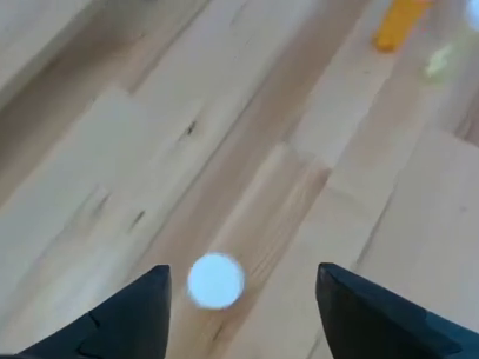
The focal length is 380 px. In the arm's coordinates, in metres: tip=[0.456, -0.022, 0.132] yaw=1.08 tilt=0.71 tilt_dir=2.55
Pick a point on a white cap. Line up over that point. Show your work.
White cap: at (217, 274)
Spot straight below the gripper: (206, 323)
Gap right in the picture ≈ 0.000 m
Gap up in the picture ≈ 0.017 m
Picture right, in the arm's axes = (cos(yaw), sin(yaw)) = (cos(1.08), sin(1.08)) = (0.471, 0.882)
Picture up, in the arm's axes = (-sin(yaw), cos(yaw)) = (-0.882, 0.471)
Move = gap right · picture right + gap up · picture up = 0.000 · (0.471, 0.882) + 0.017 · (-0.882, 0.471) = (-0.015, 0.008) m
Goal = tip + move = (0.456, -0.022) + (-0.015, 0.008) = (0.441, -0.014) m
Length of the move = √((-0.015)² + 0.008²) = 0.017 m
Lined up before the move (within 0.02 m)? 0.017 < 0.02, so yes
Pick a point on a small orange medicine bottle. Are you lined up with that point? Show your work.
Small orange medicine bottle: at (397, 35)
Spot straight below the gripper: (206, 323)
Gap right in the picture ≈ 0.146 m
Gap up in the picture ≈ 0.214 m
Picture right, in the arm's axes = (cos(yaw), sin(yaw)) = (cos(1.08), sin(1.08)) = (0.471, 0.882)
Picture up, in the arm's axes = (-sin(yaw), cos(yaw)) = (-0.882, 0.471)
Move = gap right · picture right + gap up · picture up = 0.146 · (0.471, 0.882) + 0.214 · (-0.882, 0.471) = (-0.120, 0.230) m
Goal = tip + move = (0.456, -0.022) + (-0.120, 0.230) = (0.336, 0.208) m
Length of the move = √((-0.120)² + 0.230²) = 0.259 m
Lined up (within 0.02 m)? 0.259 ≥ 0.02, so no
